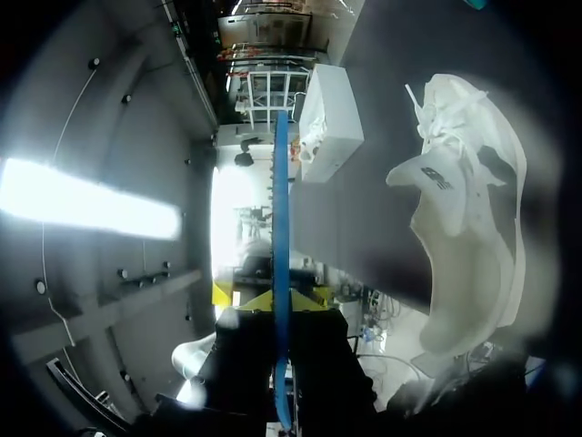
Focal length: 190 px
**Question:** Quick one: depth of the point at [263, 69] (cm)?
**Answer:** Roughly 268.8 cm.

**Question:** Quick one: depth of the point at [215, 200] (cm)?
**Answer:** Approximately 476.6 cm.

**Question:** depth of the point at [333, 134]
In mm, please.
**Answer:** 413 mm or so.

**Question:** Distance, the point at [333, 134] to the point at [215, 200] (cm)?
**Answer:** Approximately 476.7 cm.

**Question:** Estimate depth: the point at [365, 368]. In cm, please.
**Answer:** Roughly 155.3 cm from the viewpoint.

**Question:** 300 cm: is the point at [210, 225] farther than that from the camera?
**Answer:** yes

